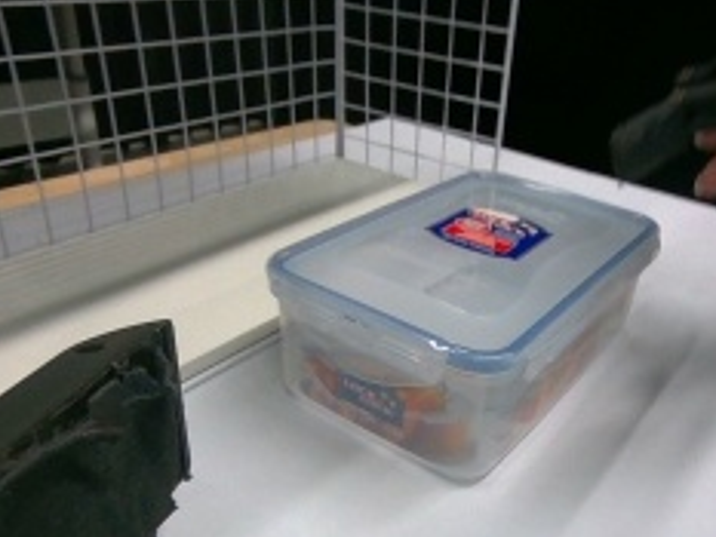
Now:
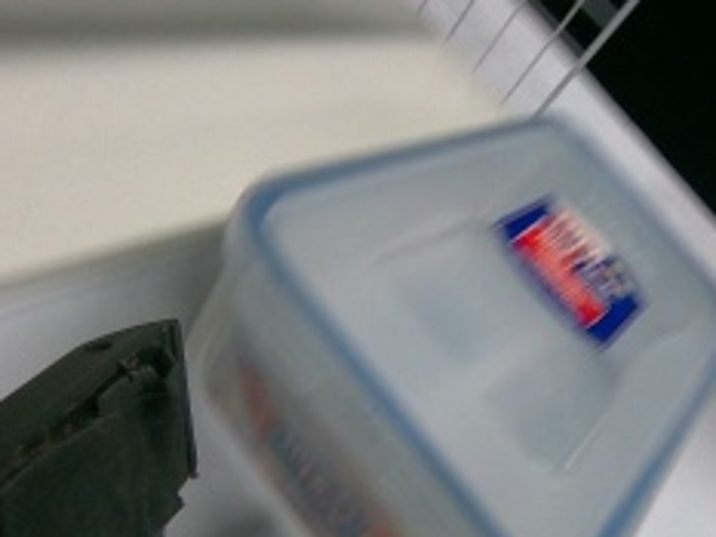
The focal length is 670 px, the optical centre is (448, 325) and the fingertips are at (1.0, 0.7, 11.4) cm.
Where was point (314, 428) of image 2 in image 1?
[348, 354]
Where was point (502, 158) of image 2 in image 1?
[434, 201]
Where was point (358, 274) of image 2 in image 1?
[345, 269]
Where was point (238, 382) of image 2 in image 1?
[309, 367]
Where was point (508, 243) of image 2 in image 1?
[438, 235]
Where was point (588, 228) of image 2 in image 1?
[495, 214]
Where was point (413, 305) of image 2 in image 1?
[382, 273]
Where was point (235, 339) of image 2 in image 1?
[299, 339]
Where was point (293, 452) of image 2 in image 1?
[351, 389]
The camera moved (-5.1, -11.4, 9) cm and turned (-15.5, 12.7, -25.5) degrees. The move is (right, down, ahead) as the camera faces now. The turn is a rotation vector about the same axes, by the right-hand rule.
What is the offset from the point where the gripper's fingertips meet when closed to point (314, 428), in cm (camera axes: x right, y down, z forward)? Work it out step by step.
Match in image 1: (348, 354)
Lens distortion: small
Corrected for the turn = (348, 354) rotated by (15.5, -12.7, 25.5) degrees = (225, 85)
Disparity in y = 85 - 428 = -343 px
Pixels from centre = 85 - 325 = -240 px
Depth = (focal length * move down - pixels from centre * move ahead) / disparity = (670 * (-11.4) - (-240) * 9) / (-343) = (-7638 - (-2160)) / (-343) = -5478 / (-343) = 16.0 cm
Right of the camera = (x - centre x) * depth / focal length = (314 - 448) * 16.0 / 670 = -3.2 cm
Down from the camera = (y - centre y) * depth / focal length = (428 - 325) * 16.0 / 670 = 2.5 cm
Offset = (right, down, depth) - fingertips = (-3.2, 2.5, 16.0) - (1.0, 0.7, 11.4) = (-4.2, 1.8, 4.6) cm
Between the fingers? no
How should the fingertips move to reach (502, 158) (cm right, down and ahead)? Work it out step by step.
Match in image 1: (434, 201)
Lens distortion: small
Corrected for the turn = (434, 201) rotated by (15.5, -12.7, 25.5) degrees = (383, -29)
Disparity in y = -29 - 158 = -187 px
Pixels from centre = -29 - 325 = -354 px
Depth = (focal length * move down - pixels from centre * move ahead) / disparity = (670 * (-11.4) - (-354) * 9) / (-187) = (-7638 - (-3186)) / (-187) = -4452 / (-187) = 23.8 cm
Right of the camera = (x - centre x) * depth / focal length = (502 - 448) * 23.8 / 670 = 1.9 cm
Down from the camera = (y - centre y) * depth / focal length = (158 - 325) * 23.8 / 670 = -5.9 cm
Offset = (right, down, depth) - fingertips = (1.9, -5.9, 23.8) - (1.0, 0.7, 11.4) = (0.9, -6.6, 12.4) cm
Between the fingers? no
